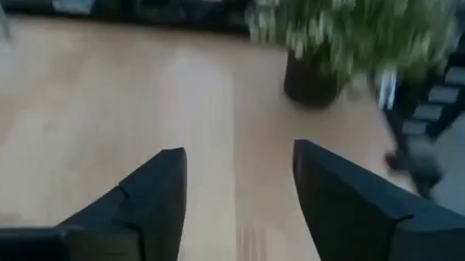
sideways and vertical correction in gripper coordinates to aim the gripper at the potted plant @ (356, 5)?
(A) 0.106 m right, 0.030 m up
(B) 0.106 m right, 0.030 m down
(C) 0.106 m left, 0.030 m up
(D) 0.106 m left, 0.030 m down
(A) 0.106 m right, 0.030 m up
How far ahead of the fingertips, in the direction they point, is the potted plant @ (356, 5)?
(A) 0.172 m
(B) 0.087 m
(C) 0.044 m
(A) 0.172 m
